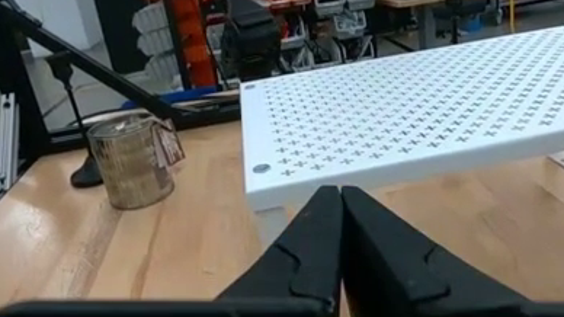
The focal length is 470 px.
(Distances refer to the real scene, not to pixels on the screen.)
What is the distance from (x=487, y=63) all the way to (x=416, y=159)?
7.35 inches

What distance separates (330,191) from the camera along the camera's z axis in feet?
0.341

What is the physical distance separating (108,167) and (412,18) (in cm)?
226.5

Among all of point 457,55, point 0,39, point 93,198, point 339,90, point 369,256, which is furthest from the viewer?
point 0,39

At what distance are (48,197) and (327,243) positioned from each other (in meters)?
0.620

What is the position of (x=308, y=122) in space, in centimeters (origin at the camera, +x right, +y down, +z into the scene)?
(1.8, -2.4, 31.5)

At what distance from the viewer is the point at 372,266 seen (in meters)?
0.076

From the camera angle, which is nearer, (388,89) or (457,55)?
(388,89)

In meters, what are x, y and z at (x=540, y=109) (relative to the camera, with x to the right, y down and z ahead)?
(0.154, -0.029, 0.275)

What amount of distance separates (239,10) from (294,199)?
1.766 ft

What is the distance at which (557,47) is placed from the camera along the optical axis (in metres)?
0.390

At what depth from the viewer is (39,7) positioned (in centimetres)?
475.0

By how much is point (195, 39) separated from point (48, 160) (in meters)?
2.224

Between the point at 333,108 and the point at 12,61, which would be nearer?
the point at 333,108

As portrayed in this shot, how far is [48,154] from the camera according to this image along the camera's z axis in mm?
760

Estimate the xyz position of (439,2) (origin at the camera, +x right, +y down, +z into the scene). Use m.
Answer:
(0.763, -0.756, 2.212)

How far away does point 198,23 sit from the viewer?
280.2 centimetres

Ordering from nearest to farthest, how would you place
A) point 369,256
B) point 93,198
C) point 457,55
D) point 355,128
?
1. point 369,256
2. point 355,128
3. point 457,55
4. point 93,198

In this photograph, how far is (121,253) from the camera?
46.4cm

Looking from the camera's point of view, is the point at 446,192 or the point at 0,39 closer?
the point at 446,192

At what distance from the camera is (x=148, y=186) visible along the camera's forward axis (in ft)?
1.766

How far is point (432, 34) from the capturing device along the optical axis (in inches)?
100.14

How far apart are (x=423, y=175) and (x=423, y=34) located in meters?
2.514
